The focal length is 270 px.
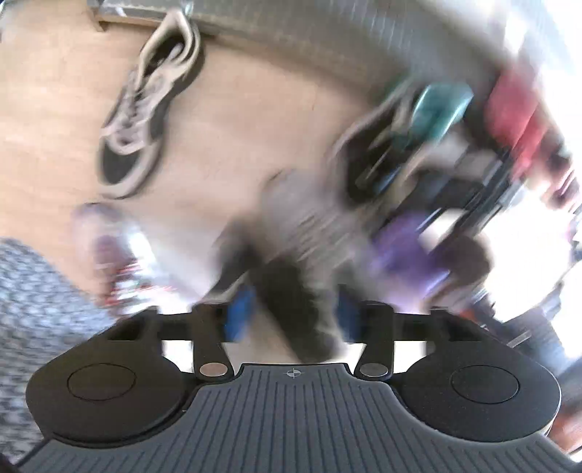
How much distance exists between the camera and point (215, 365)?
0.06 metres

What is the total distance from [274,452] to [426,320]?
2.60 inches

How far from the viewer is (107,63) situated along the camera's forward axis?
25.2 centimetres

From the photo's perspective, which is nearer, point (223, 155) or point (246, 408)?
point (246, 408)

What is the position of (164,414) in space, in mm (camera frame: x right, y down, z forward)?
(-29, 39, 45)

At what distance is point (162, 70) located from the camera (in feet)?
0.81

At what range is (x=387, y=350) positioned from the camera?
6.9 cm

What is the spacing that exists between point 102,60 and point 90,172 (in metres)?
0.16

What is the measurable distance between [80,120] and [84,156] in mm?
51

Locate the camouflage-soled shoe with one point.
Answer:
(302, 309)

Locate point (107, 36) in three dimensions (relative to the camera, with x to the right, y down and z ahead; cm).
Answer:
(-27.5, -28.8, 24.3)

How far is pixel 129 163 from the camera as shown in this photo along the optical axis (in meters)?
0.27

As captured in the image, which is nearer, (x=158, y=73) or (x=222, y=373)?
(x=222, y=373)

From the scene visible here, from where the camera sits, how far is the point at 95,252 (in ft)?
0.96

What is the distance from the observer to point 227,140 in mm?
327

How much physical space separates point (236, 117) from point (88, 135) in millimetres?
209

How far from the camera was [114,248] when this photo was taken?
0.975 feet

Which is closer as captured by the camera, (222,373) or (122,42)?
(222,373)
